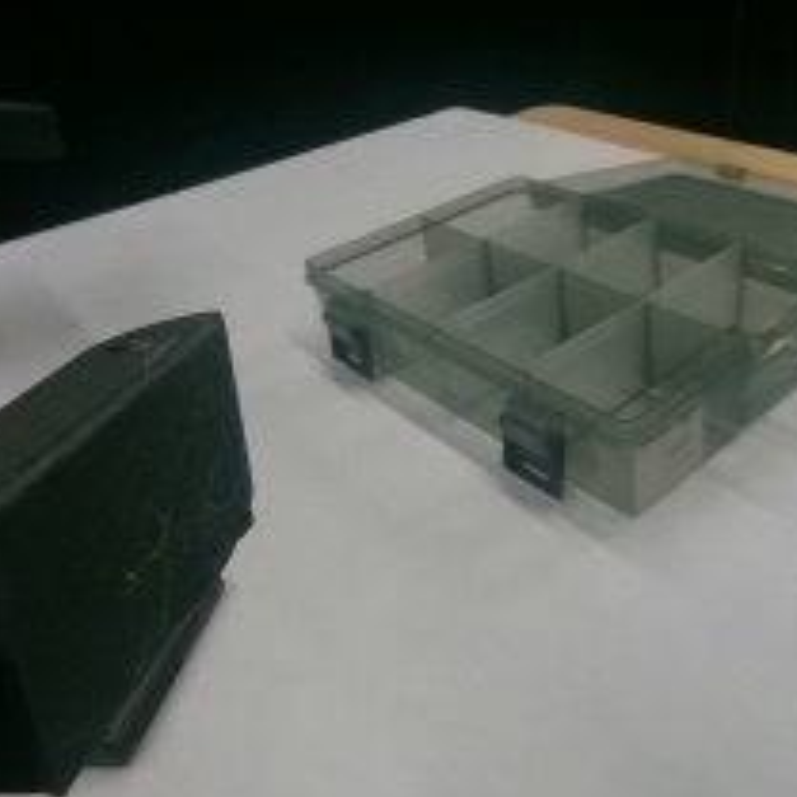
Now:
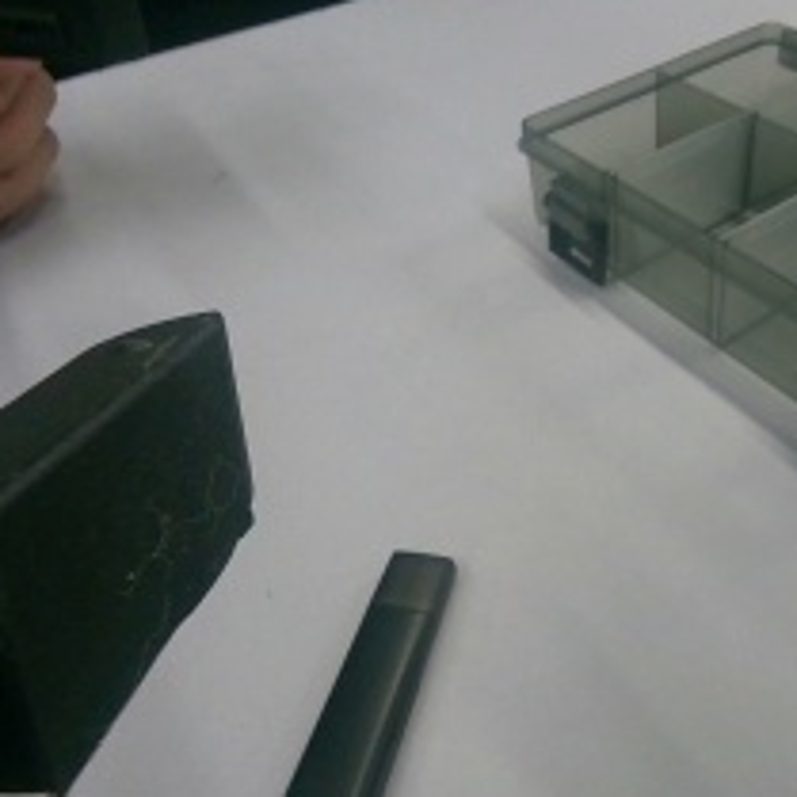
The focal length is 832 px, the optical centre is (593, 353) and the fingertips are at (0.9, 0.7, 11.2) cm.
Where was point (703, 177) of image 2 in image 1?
[452, 291]
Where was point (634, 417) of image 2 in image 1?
[383, 469]
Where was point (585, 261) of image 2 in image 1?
[358, 361]
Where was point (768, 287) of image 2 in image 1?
[463, 357]
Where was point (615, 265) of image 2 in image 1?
[382, 363]
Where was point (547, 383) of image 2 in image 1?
[318, 452]
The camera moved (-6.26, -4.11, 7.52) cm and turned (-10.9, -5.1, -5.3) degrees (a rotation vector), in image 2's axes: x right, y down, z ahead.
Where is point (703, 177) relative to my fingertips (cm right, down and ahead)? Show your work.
In image 1: (452, 291)
Lens distortion: small
With the camera's turn undone = (452, 291) rotated by (10.9, 5.1, 5.3) degrees = (538, 119)
Shift in x = 538 − 703 = -165 px
Pixels from centre = 538 − 593 = -55 px
Depth = (focal length × move right − pixels from centre × move ahead) / shift = (832 × (-6.26) − (-55) × 7.52) / (-165) = (-5208.32 − (-413.6)) / (-165) = -4794.72 / (-165) = 29.1 cm
Right of the camera = (x − centre x) × depth / focal length = (703 − 593) × 29.1 / 832 = 3.8 cm
Down from the camera = (y − centre y) × depth / focal length = (177 − 353) × 29.1 / 832 = -6.2 cm
Offset = (right, down, depth) − fingertips = (3.8, -6.2, 29.1) − (0.9, 0.7, 11.2) = (2.9, -6.9, 17.9) cm
Between the fingers? no
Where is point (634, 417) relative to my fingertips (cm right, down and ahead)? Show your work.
In image 1: (383, 469)
Lens distortion: small
With the camera's turn undone = (383, 469) rotated by (10.9, 5.1, 5.3) degrees = (459, 293)
Shift in x = 459 − 634 = -175 px
Pixels from centre = 459 − 593 = -134 px
Depth = (focal length × move right − pixels from centre × move ahead) / shift = (832 × (-6.26) − (-134) × 7.52) / (-175) = (-5208.32 − (-1007.68)) / (-175) = -4200.64 / (-175) = 24.0 cm
Right of the camera = (x − centre x) × depth / focal length = (634 − 593) × 24.0 / 832 = 1.2 cm
Down from the camera = (y − centre y) × depth / focal length = (417 − 353) × 24.0 / 832 = 1.8 cm
Offset = (right, down, depth) − fingertips = (1.2, 1.8, 24.0) − (0.9, 0.7, 11.2) = (0.3, 1.1, 12.8) cm
Between the fingers? no
